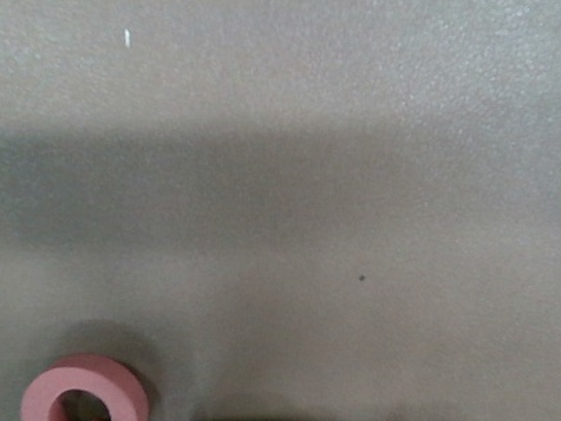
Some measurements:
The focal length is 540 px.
The distance between the camera and the spot at (81,409) comes out to 156 mm.
The spot at (539,299) appears at a camera distance of 133 mm.
From where the picture was taken, the spot at (118,387) is about 144 mm away.
Along the camera's viewing axis, the spot at (96,382) is 144 mm out.
Looking through the camera, the spot at (94,144) is about 140 mm away.
The distance from the spot at (419,373) to the spot at (81,409) is 97 mm.
The segment joining the spot at (135,385) and the spot at (118,387) has a length of 6 mm.
The spot at (135,385) appears at a camera distance of 149 mm.
